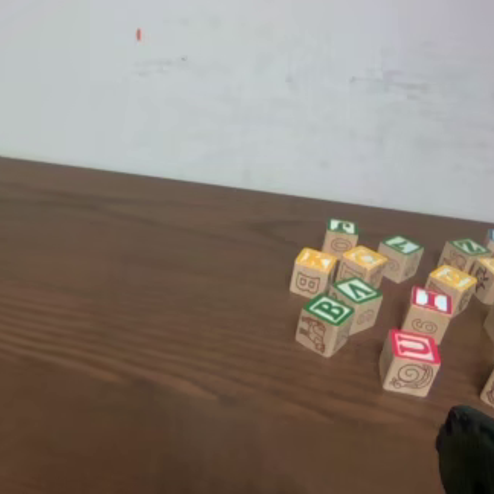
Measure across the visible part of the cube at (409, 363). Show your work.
True size ≈ 3.9 cm
Edges: (404, 392), (415, 335)
Apparent size = √((415 - 404)² + (392 - 335)²) = 58 px
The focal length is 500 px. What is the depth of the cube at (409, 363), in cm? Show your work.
Depth = focal length · true size / apparent size = 500 · 3.9 / 58 = 33.6 cm
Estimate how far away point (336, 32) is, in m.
0.519
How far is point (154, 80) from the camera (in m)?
0.580
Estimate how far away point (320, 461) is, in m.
0.287
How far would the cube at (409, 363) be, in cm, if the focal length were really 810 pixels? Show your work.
Depth = focal length · true size / apparent size = 810 · 3.9 / 58 = 54.5 cm
